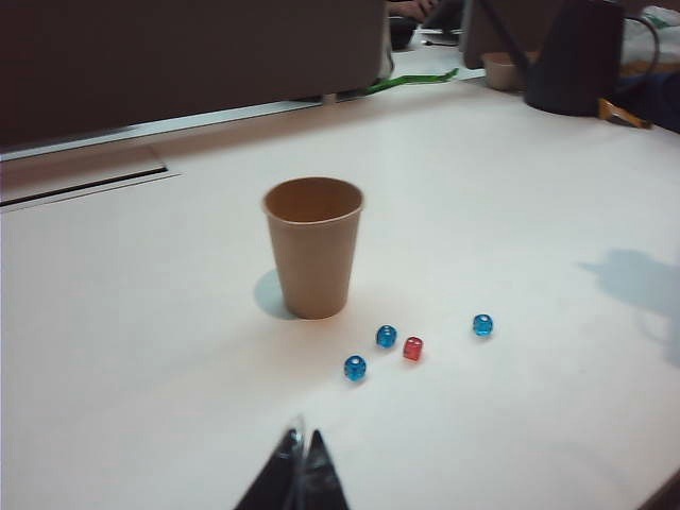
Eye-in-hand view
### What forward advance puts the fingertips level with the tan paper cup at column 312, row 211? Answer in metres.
0.294m.

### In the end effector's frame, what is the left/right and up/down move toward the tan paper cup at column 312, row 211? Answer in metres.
0.023m to the left, then 0.078m down.

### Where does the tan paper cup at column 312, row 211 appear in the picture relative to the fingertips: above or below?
Above.

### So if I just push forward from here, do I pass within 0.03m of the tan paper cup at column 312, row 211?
No.

